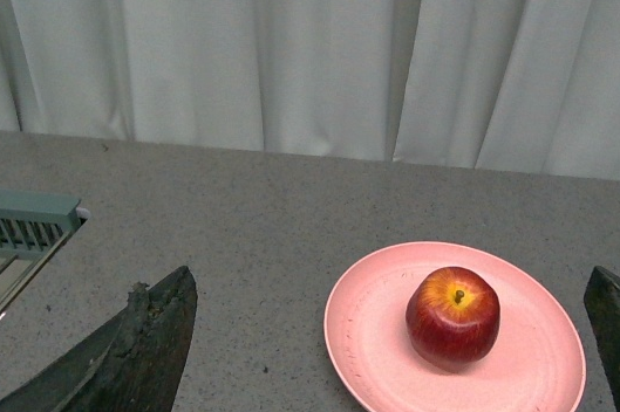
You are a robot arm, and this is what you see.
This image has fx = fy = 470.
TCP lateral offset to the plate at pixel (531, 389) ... 150 mm right.
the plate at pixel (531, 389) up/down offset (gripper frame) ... 271 mm down.
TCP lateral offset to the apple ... 77 mm right.
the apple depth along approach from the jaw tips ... 195 mm.
